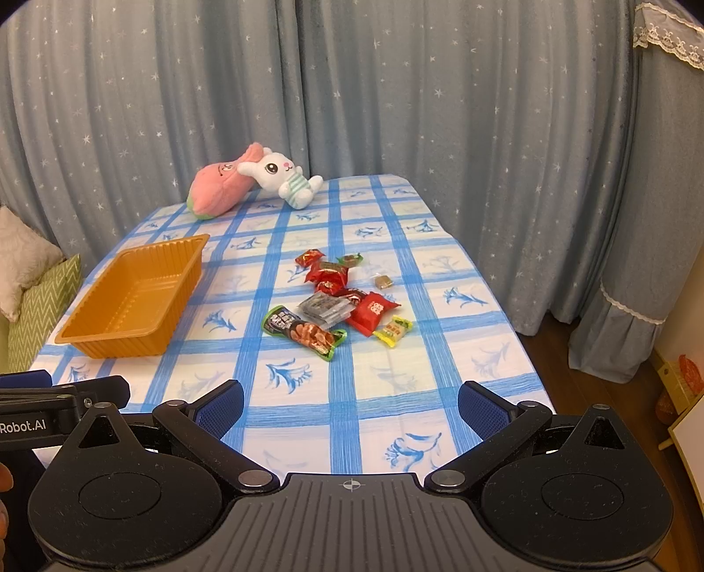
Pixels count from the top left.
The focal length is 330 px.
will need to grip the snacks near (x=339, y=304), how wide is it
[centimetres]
4.2 cm
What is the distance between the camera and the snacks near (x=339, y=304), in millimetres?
413 mm
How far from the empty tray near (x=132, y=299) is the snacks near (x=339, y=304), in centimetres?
41.3 cm
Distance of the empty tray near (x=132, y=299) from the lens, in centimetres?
52.3 cm
